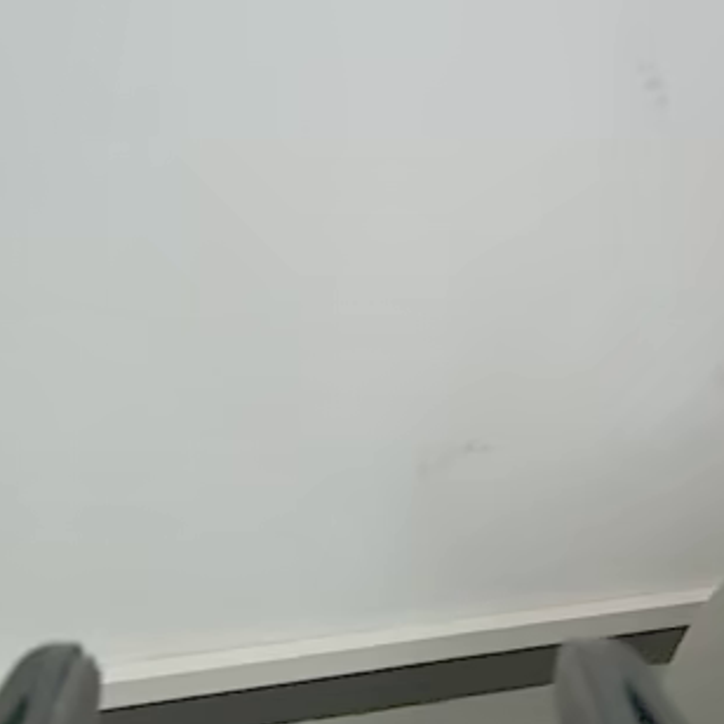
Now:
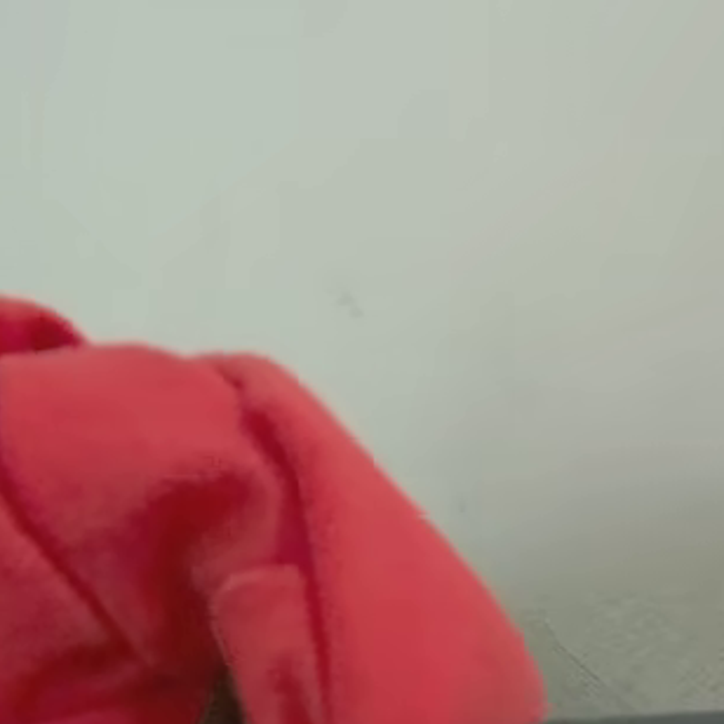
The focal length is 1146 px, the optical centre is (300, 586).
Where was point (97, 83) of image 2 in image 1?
out of view
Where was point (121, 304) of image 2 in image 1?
out of view
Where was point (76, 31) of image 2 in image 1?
out of view
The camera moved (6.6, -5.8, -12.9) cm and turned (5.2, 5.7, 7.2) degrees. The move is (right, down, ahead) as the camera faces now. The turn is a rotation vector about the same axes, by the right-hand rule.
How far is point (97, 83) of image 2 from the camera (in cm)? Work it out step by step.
In image 1: out of view, so can't triangulate
Depth ~ 61.0 cm
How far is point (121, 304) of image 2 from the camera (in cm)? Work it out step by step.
In image 1: out of view, so can't triangulate
Depth ~ 67.7 cm
